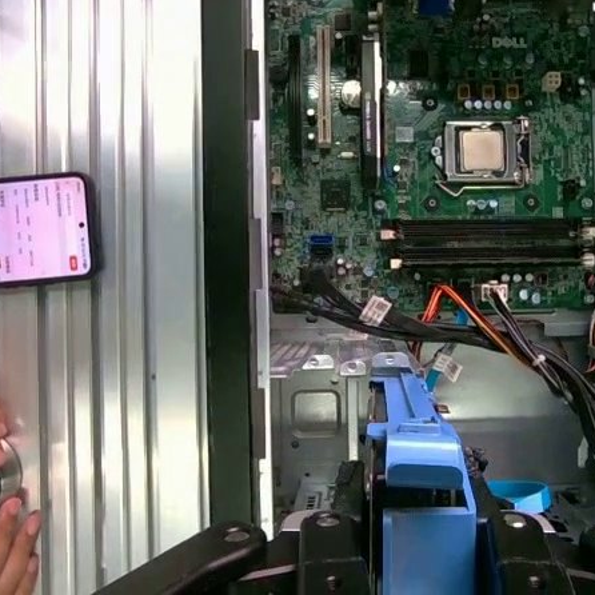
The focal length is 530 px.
After a quarter turn clockwise, is the square chip socket below or above the phone?
below
Looking from the camera, where would a wedge on the phone stop it from drifting sideways into the square chip socket, right or left?
right
